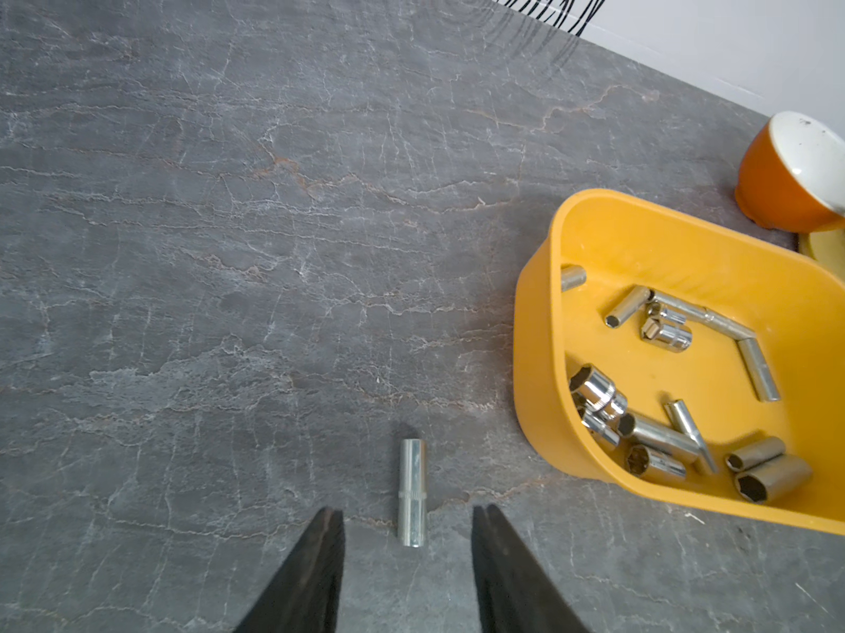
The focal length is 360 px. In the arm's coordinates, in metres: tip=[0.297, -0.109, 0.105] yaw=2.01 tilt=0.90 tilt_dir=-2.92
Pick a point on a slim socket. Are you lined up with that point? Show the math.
Slim socket: pixel (412, 491)
Where the gripper would land if lowered straight down: (357, 501)
Gap right in the image ~ 0.026 m
Gap up in the image ~ 0.004 m
Image right, in the arm's axes = (cos(yaw), sin(yaw)) = (cos(2.01), sin(2.01)) = (-0.425, 0.905)
Image up, in the arm's axes = (-sin(yaw), cos(yaw)) = (-0.905, -0.425)
Move = gap right * image right + gap up * image up = 0.026 * (-0.425, 0.905) + 0.004 * (-0.905, -0.425) = (-0.015, 0.022) m
Target = tip + move = (0.297, -0.109) + (-0.015, 0.022) = (0.282, -0.087) m
Distance to move = sqrt((-0.015)**2 + 0.022**2) = 0.027 m
Lined up (within 0.02 m)? 0.027 >= 0.02, so no
